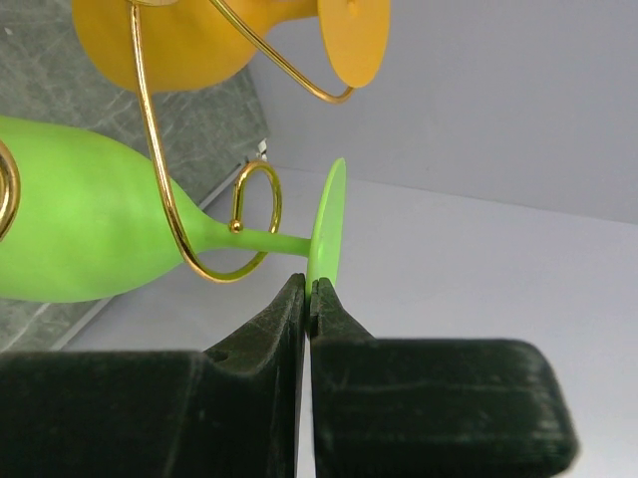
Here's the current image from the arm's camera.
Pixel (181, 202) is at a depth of seventeen centimetres.
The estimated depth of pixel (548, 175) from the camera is forty-six centimetres.
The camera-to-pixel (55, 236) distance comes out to fifteen centimetres.
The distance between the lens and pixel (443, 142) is fifty centimetres.
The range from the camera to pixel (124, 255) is sixteen centimetres.
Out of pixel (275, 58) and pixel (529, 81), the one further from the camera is pixel (529, 81).
